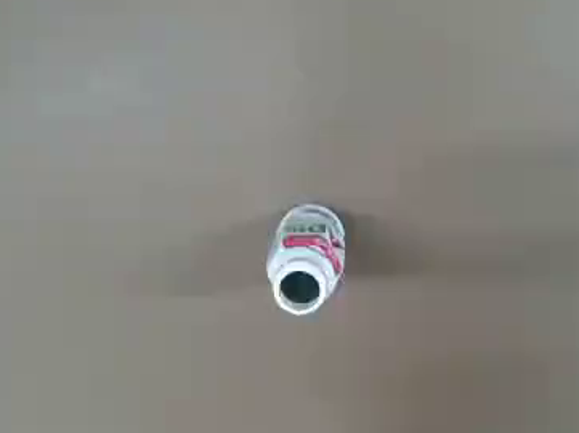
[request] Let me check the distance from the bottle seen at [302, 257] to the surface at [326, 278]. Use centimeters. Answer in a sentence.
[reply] Measured in 3D, the distance from the bottle seen at [302, 257] to the surface at [326, 278] is 2.3 cm.
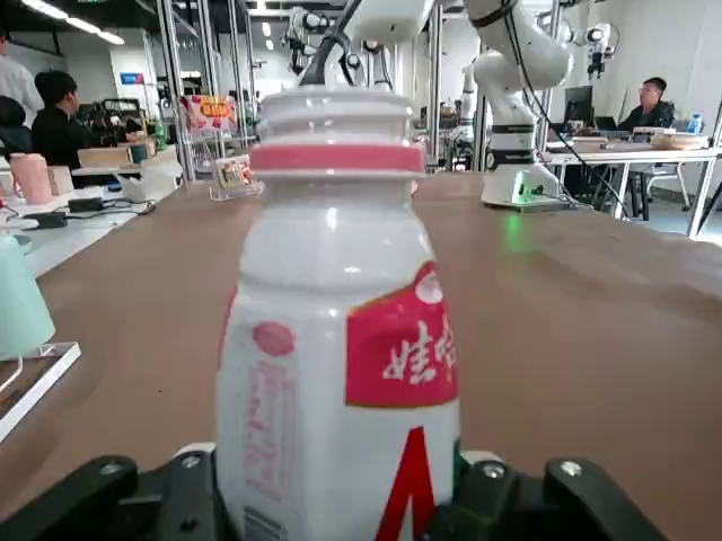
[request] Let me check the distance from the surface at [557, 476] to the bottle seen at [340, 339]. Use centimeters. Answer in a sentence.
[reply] Measured in 3D, the distance from the surface at [557, 476] to the bottle seen at [340, 339] is 6.2 cm.
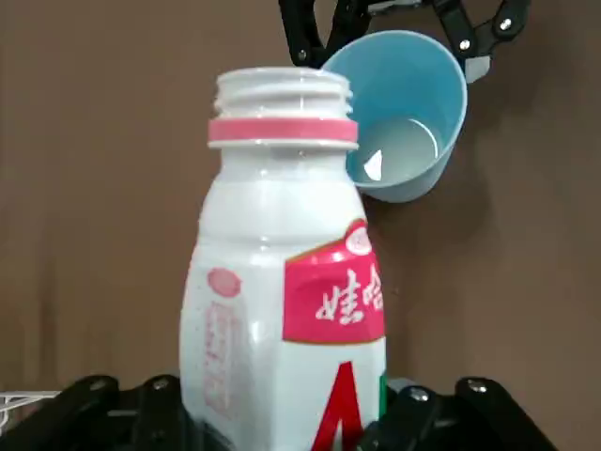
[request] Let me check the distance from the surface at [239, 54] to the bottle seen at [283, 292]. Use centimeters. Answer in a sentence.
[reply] Measured in 3D, the distance from the surface at [239, 54] to the bottle seen at [283, 292] is 28.0 cm.
